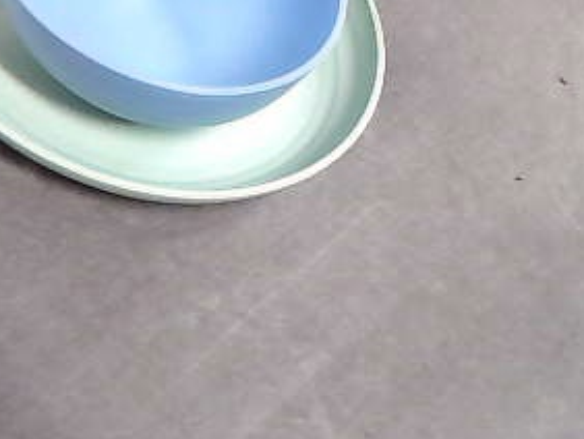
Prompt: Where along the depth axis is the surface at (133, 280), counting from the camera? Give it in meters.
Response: That's 0.351 m.

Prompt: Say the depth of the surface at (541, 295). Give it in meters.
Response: Somewhere near 0.417 m.

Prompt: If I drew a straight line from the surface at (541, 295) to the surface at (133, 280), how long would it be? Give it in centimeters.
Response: Roughly 18.3 cm.

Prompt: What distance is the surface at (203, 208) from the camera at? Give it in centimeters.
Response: Roughly 38.0 cm from the viewpoint.

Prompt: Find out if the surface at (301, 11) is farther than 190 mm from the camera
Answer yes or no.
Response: yes

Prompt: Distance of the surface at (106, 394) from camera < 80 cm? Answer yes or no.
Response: yes

